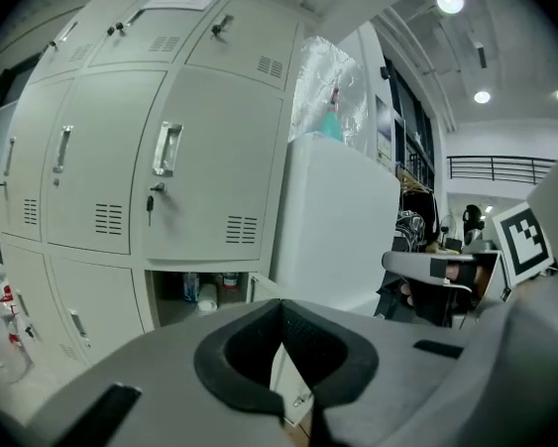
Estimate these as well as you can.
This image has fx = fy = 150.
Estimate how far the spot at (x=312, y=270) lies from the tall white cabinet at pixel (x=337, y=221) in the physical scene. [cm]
approx. 14.1 cm
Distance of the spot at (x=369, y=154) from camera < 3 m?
yes
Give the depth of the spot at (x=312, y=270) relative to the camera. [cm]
approx. 36.6 cm
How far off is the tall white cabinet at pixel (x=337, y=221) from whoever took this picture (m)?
approx. 0.375 m
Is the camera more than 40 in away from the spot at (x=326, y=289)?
no
